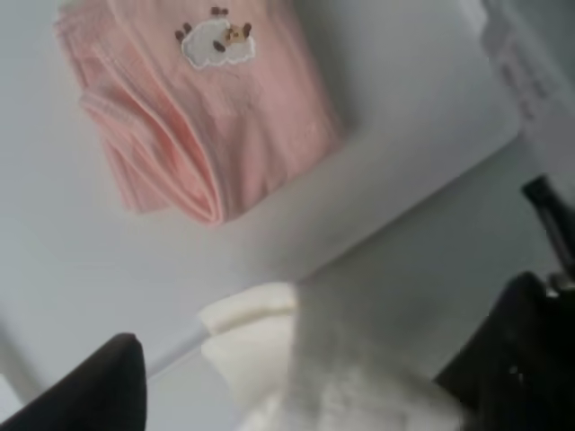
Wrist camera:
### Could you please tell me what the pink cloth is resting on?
A pale, flat surface.

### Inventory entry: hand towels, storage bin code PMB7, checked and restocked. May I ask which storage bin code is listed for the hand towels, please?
The storage bin code listed for the hand towels is PMB7.

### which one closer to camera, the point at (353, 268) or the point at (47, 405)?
the point at (47, 405)

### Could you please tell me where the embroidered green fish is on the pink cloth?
It's a white, sheep-like animal, near the top.

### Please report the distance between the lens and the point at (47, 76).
around 313 mm

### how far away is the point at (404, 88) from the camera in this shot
around 358 mm

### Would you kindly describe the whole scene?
A pink cloth with a small embroidered animal lies on a pale, flat surface. Below it is a cream-white cloth, with dark, blurry shapes at the lower edges of the view. The picture is slightly out of focus, and part of a grey object shows at the upper right.

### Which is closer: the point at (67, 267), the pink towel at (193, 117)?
the pink towel at (193, 117)

